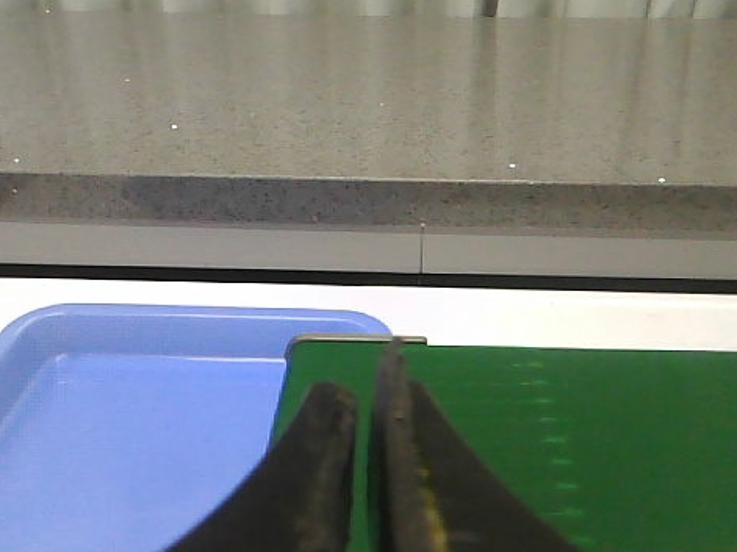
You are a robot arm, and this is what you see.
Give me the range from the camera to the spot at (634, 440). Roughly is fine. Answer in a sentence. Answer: The spot at (634, 440) has a depth from the camera of 37 cm.
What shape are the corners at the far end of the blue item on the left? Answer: Rounded
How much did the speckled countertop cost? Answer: The photo can't show what the countertop cost, so I can't tell.
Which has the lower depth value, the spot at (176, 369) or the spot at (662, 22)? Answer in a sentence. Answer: Comparing the spot at (176, 369) with the spot at (662, 22), the nearer to the camera is the spot at (176, 369).
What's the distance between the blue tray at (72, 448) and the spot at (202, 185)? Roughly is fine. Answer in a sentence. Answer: The Euclidean distance from the blue tray at (72, 448) to the spot at (202, 185) measures 22 cm.
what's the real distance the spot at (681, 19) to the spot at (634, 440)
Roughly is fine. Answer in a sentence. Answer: In the real scene, the spot at (681, 19) and the spot at (634, 440) are separated by 90 cm, point to point.
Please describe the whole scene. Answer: A blue tray and a flat green surface with faint light marks lie side by side on a white surface, with the dark, blurry gripper fingers in front of them. Behind them is a pale panel under a speckled grey-brown countertop. Something pale with vertical folds or ridges runs along the top edge of the view.
